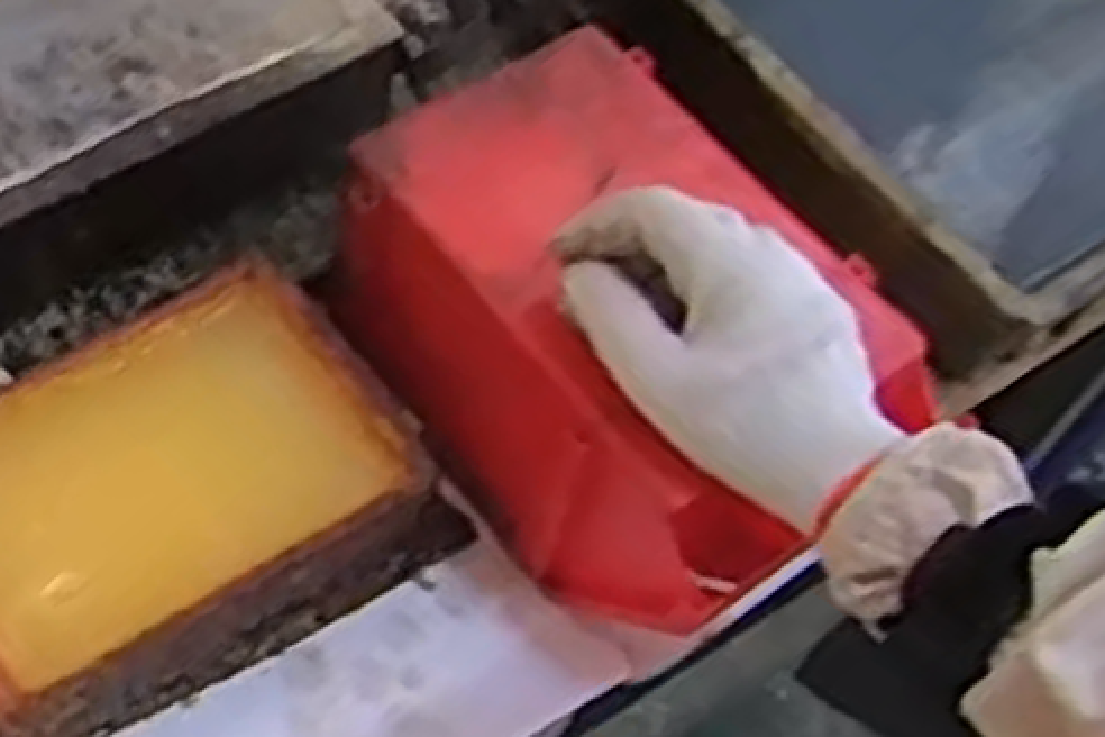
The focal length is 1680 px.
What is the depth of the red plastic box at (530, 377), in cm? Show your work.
Endpoints: (439, 96), (803, 554)
True size ≈ 24.2 cm
Size in the image = sqrt((803 - 439)^2 + (554 - 96)^2) = 585 px
Depth = focal length * true size / size in the image = 1680 * 24.2 / 585 = 69.5 cm
